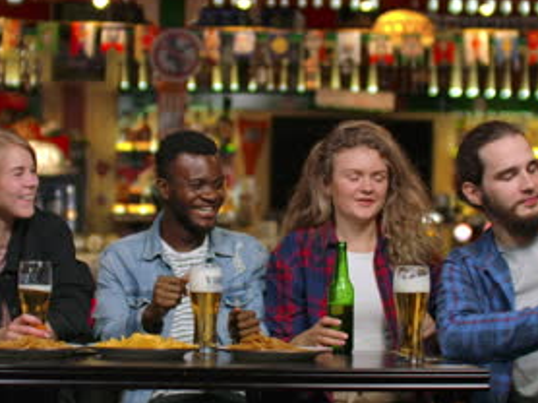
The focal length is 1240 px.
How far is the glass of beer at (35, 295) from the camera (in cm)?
288.7
